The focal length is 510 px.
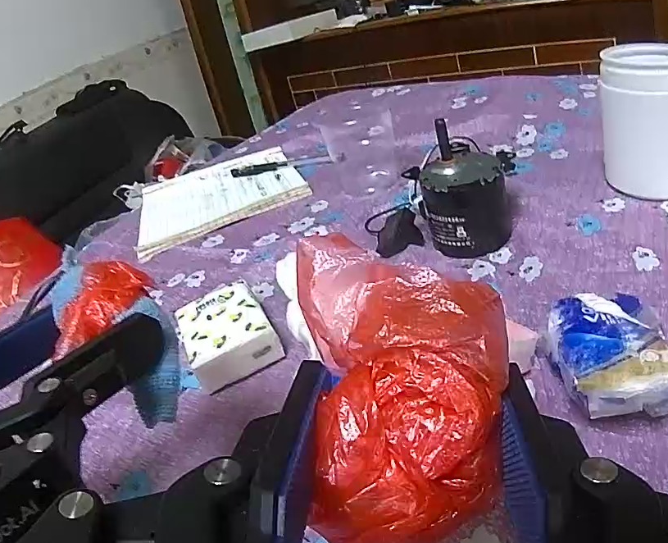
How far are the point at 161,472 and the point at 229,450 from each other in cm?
4.0

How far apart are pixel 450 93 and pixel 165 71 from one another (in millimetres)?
1486

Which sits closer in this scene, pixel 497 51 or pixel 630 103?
pixel 630 103

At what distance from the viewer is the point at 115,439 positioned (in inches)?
10.59

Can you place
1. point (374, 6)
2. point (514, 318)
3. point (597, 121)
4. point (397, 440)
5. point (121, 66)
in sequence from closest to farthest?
point (397, 440), point (514, 318), point (597, 121), point (374, 6), point (121, 66)

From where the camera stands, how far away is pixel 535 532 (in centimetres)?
6.7

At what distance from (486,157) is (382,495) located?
0.936ft

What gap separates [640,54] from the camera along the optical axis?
31.3cm

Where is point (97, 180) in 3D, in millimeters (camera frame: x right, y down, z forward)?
(-688, -248, 1328)

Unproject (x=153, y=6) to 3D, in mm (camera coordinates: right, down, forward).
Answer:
(-740, -1009, 1694)

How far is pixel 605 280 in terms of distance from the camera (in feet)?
0.86

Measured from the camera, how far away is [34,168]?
3.968 ft

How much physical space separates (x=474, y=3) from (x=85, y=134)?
1.15 meters

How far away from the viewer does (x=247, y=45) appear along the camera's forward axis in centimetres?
147.4

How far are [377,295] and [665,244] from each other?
0.847 feet

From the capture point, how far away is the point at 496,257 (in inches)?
12.50

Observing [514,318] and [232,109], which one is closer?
[514,318]

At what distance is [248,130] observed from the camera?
1.87m

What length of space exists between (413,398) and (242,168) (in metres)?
0.54

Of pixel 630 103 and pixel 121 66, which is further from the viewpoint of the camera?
pixel 121 66

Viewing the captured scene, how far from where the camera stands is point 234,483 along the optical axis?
0.07 meters

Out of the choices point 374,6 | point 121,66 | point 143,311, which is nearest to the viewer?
point 143,311

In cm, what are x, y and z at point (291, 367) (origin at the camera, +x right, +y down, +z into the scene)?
(-2.5, 5.5, 28.6)
